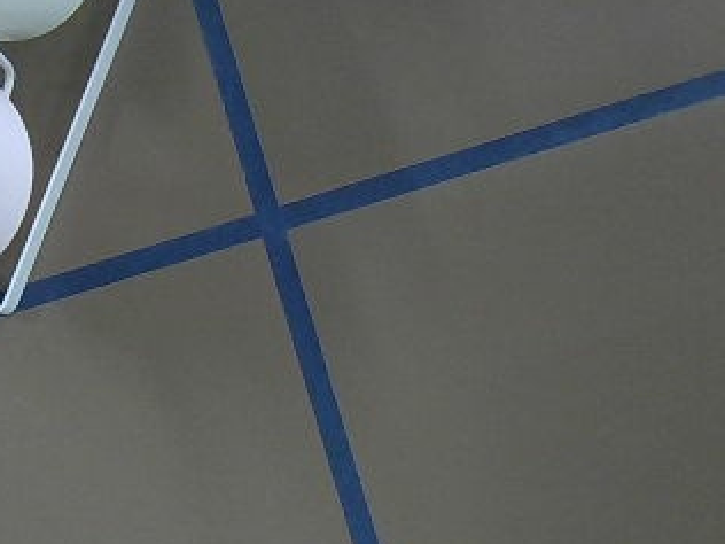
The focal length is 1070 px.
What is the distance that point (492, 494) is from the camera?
1.369 feet

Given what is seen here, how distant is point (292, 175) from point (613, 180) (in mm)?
127

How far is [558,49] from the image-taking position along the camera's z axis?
0.43m

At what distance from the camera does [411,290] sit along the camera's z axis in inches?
16.72

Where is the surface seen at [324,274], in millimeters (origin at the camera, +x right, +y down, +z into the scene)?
(-15, 1, 425)

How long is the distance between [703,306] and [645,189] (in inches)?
2.00

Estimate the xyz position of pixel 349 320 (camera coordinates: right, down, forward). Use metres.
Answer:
(-0.005, 0.019, 0.423)

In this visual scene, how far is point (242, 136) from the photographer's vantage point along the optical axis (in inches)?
16.94

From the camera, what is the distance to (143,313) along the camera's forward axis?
1.389 ft

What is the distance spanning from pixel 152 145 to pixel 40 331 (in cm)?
8.8

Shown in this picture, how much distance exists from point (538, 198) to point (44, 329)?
8.01 inches

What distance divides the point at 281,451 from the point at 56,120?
0.16 meters

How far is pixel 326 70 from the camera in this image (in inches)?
17.03

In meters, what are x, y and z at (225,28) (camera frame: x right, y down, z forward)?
(-0.055, -0.098, 0.434)

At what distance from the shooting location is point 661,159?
43.0 cm

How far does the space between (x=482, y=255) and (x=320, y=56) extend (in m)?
0.10

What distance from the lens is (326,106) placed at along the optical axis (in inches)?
16.98

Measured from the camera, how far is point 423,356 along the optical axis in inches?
16.62
